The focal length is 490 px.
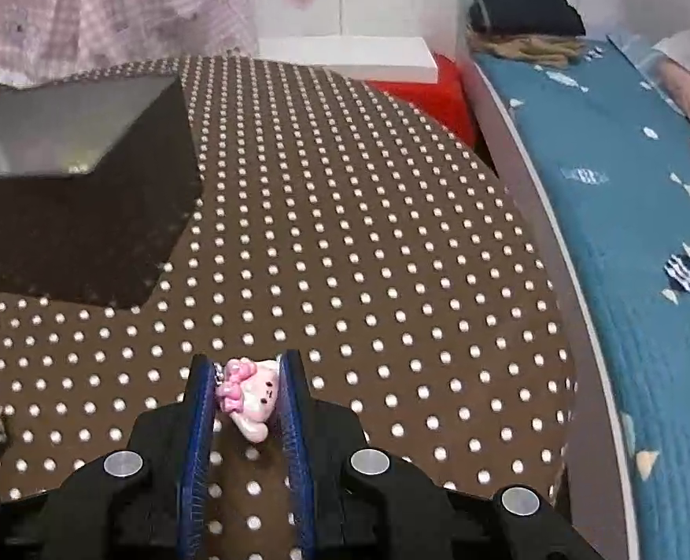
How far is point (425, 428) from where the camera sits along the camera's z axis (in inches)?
6.09

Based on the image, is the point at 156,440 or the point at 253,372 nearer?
the point at 156,440

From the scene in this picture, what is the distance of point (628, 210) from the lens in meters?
0.718

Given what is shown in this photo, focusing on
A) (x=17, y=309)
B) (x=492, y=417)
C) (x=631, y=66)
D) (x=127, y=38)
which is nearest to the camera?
(x=492, y=417)

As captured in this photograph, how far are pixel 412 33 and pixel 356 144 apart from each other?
136.7 centimetres

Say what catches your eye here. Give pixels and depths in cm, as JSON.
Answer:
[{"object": "pink cat charm", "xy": [252, 402], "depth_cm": 12.2}]

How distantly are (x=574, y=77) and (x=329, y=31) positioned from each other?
2.575 ft

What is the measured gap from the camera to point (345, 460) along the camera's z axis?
8.3cm

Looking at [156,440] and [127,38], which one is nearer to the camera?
[156,440]

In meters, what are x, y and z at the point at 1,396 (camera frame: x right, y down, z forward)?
(-0.131, 0.049, 0.152)

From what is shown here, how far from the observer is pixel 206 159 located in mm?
274

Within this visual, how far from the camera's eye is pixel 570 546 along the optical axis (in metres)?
0.062

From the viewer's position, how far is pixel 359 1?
1.364 meters

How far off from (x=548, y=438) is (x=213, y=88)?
1.100 feet

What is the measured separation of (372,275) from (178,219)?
9.5cm

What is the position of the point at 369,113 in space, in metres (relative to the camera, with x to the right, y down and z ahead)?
(0.019, -0.110, 0.314)

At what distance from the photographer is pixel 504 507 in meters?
0.072

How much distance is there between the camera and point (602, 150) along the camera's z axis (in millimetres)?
856
